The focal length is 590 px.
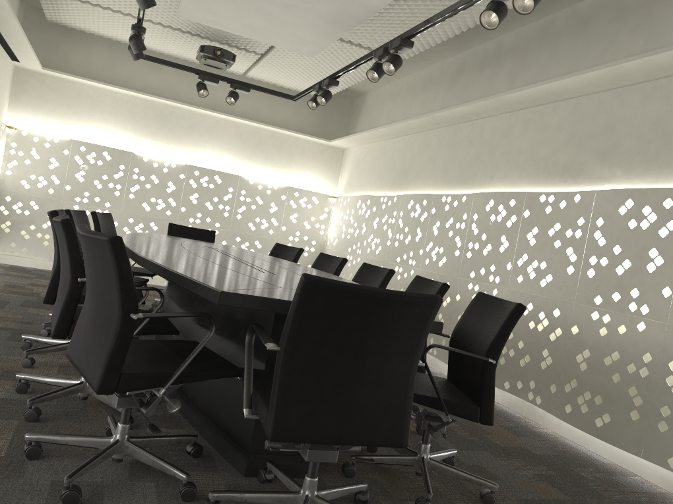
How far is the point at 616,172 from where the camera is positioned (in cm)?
328

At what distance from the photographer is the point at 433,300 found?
5.24 feet

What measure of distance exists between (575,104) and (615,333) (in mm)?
1498

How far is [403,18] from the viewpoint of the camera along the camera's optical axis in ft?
13.6

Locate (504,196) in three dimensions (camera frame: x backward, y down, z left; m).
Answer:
(-4.05, -0.39, -1.16)

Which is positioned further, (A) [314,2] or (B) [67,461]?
(A) [314,2]

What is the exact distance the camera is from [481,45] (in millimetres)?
4805

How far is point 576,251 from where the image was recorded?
3.37 meters

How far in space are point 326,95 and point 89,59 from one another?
3.19m

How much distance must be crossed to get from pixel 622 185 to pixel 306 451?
2.46m

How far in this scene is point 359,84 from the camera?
667 cm

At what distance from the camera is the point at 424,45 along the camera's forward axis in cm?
456

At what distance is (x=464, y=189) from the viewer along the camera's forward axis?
15.3 feet

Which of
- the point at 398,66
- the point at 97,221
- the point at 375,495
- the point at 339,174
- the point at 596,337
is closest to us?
the point at 375,495

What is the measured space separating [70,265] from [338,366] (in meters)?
1.17

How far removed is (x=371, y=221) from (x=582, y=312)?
305 cm

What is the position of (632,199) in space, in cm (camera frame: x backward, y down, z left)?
(-304, -27, -154)

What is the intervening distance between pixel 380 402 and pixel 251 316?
0.68 meters

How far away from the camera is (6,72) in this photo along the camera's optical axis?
567 cm

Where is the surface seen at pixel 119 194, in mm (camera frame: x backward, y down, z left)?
(-6431, -638, 2391)

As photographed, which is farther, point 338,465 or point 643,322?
point 643,322

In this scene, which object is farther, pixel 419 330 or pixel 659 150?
pixel 659 150

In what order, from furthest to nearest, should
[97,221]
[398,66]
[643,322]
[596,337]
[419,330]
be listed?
1. [97,221]
2. [398,66]
3. [596,337]
4. [643,322]
5. [419,330]
